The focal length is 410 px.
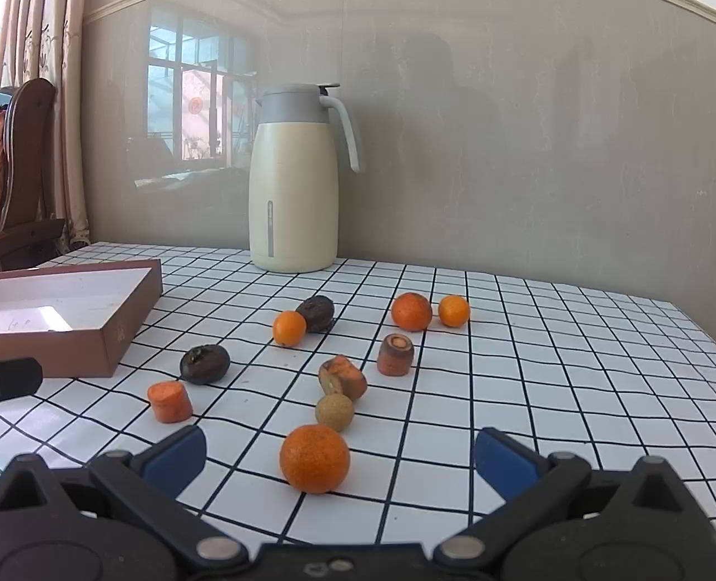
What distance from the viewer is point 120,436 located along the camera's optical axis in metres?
0.242

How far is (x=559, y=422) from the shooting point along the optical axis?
11.03 inches

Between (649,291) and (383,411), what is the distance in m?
0.577

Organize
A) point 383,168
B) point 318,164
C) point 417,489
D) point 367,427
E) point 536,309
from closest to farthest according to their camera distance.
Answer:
1. point 417,489
2. point 367,427
3. point 536,309
4. point 318,164
5. point 383,168

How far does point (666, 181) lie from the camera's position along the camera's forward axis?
1.740 ft

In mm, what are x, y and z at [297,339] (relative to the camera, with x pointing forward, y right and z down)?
(378, -56, 45)

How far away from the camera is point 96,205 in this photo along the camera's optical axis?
2.640 feet

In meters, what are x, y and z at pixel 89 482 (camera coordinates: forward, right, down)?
(0.068, -0.057, 0.040)

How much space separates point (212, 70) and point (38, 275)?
1.534 ft

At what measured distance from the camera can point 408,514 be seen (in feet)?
0.660

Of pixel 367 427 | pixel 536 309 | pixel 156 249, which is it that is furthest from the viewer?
pixel 156 249

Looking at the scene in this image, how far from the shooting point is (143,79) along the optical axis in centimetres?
68.9

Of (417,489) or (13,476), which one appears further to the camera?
(417,489)

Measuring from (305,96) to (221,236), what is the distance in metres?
0.335

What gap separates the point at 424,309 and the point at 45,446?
0.362m

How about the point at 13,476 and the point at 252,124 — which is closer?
the point at 13,476

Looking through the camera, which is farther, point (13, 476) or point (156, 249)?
point (156, 249)

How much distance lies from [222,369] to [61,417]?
0.141m

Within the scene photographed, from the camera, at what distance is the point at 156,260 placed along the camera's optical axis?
1.597 feet

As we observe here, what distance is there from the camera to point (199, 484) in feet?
0.695

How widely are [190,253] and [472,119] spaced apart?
0.522 metres

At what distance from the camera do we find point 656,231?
56.0cm

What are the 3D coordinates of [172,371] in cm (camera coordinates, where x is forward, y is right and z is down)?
(33.1, -16.1, 6.8)
